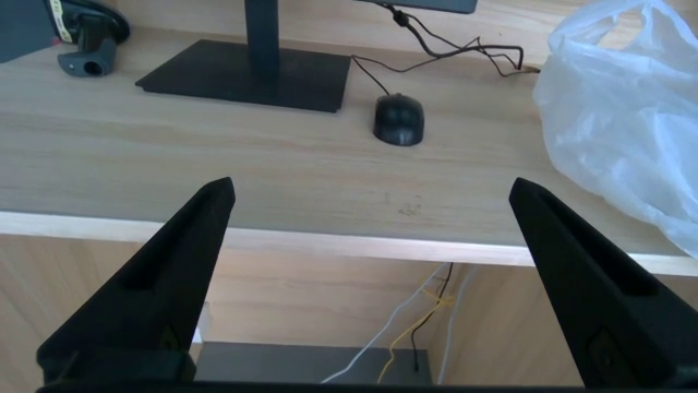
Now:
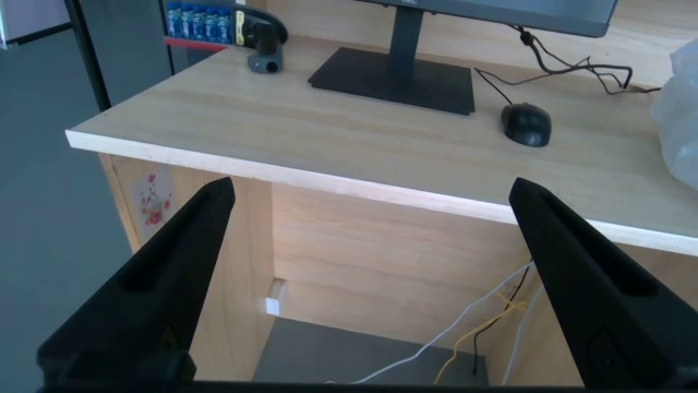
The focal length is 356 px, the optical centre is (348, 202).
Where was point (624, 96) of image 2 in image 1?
[518, 77]
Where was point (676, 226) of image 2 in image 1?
hidden
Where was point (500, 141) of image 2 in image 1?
[367, 142]
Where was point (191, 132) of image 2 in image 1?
out of view
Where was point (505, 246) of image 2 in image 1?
hidden
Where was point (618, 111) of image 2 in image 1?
[509, 94]
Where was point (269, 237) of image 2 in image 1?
hidden
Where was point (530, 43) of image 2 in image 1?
[406, 23]
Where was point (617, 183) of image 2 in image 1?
[492, 184]
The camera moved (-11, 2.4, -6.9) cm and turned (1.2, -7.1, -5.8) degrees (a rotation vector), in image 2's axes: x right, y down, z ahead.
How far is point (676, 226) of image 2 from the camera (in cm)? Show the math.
In image 1: hidden, so can't triangulate
Estimated depth: about 29.4 cm
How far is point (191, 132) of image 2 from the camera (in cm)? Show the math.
In image 1: out of view, so can't triangulate
Estimated depth: about 34.2 cm
